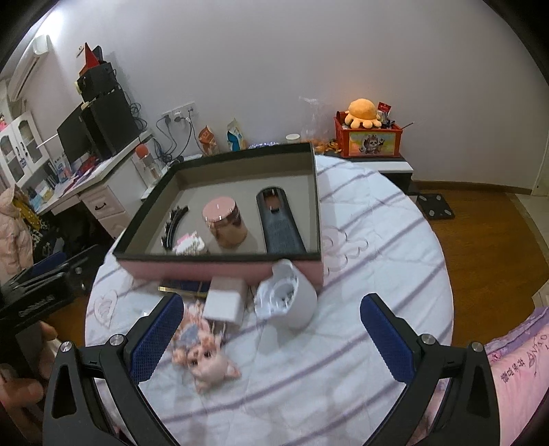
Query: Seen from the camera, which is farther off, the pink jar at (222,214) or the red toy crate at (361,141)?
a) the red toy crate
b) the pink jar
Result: a
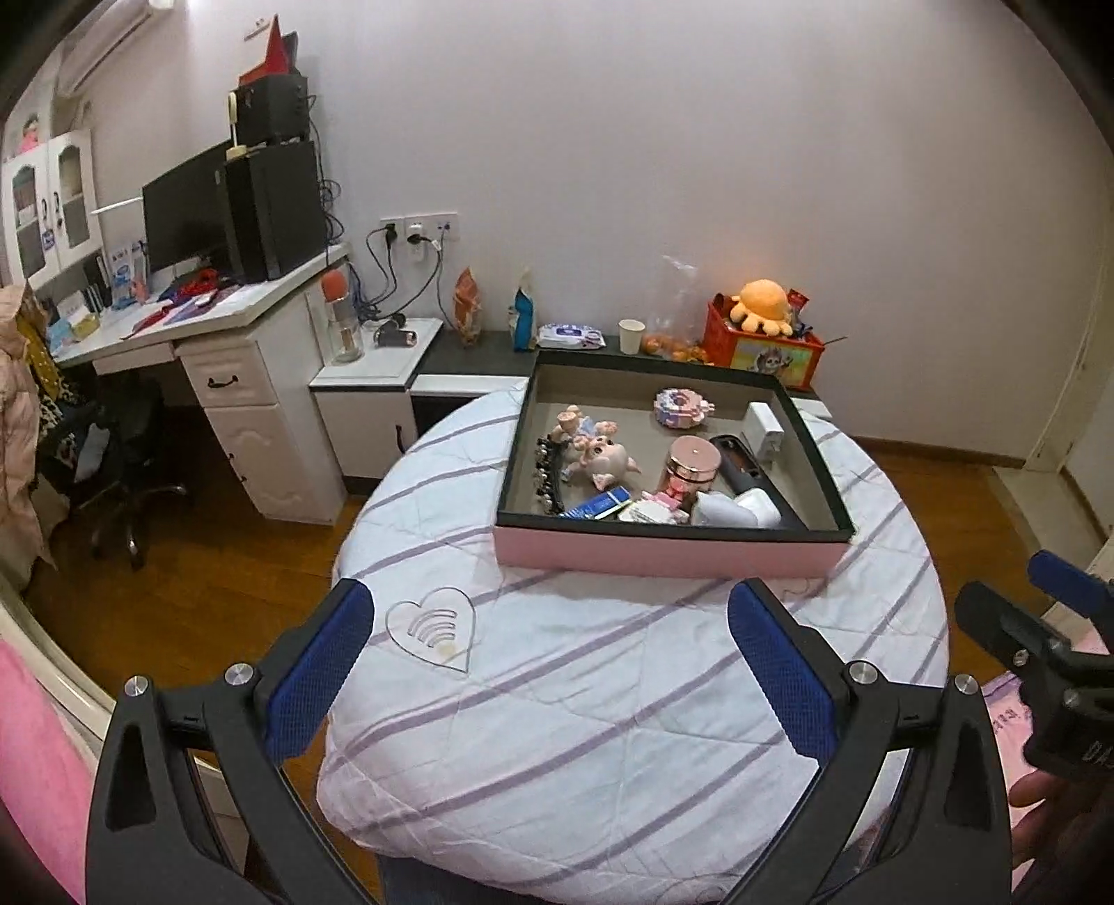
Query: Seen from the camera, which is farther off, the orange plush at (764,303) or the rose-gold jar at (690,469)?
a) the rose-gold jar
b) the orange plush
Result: b
